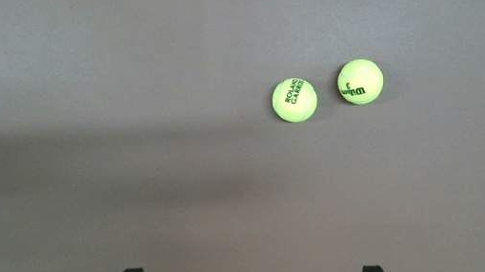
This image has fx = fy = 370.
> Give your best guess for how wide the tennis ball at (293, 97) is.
66 mm.
